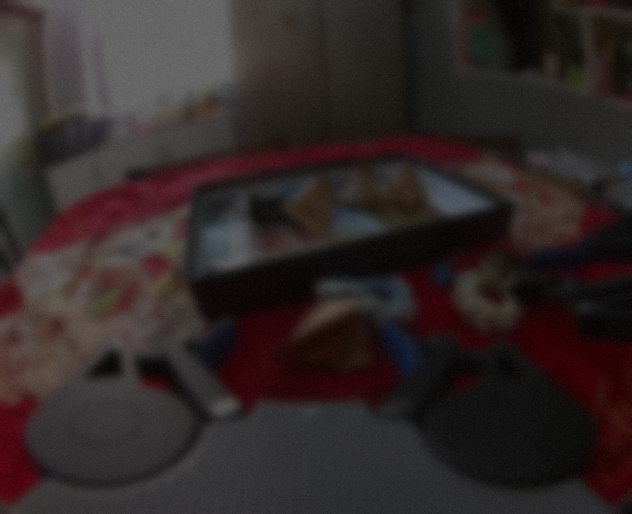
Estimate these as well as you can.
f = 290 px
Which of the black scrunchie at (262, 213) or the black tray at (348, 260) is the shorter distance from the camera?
The black tray
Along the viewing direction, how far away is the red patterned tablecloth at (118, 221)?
~371 millimeters
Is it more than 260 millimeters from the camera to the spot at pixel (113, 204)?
Yes
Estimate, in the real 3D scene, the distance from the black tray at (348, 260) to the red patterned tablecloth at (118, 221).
~359 millimeters
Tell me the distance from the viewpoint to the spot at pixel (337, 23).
~1124 millimeters
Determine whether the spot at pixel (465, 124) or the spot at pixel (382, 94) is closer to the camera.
The spot at pixel (465, 124)
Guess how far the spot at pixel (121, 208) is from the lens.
~405 millimeters
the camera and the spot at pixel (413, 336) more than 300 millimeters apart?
No
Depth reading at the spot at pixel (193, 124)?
~1509 millimeters
